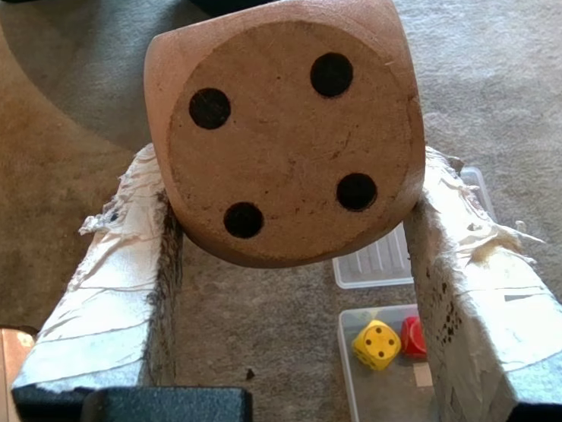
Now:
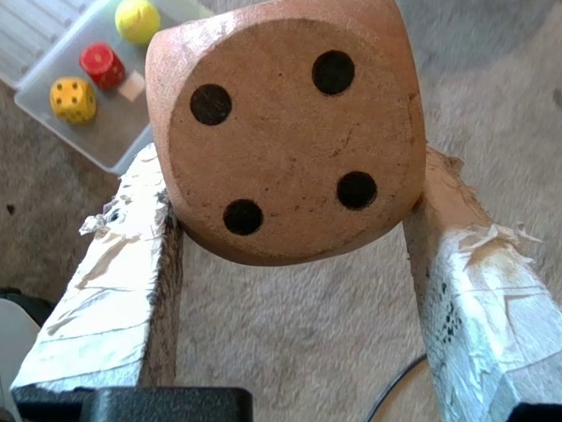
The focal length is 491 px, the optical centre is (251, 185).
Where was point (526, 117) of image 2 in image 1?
out of view
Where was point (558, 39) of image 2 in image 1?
out of view
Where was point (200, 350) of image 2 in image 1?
out of view
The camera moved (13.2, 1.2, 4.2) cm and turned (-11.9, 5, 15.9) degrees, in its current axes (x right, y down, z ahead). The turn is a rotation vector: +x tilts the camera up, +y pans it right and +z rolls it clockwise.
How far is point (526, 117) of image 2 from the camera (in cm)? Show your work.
In image 1: out of view, so can't triangulate
Depth ≈ 74.2 cm
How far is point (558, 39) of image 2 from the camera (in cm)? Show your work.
In image 1: out of view, so can't triangulate
Depth ≈ 77.5 cm
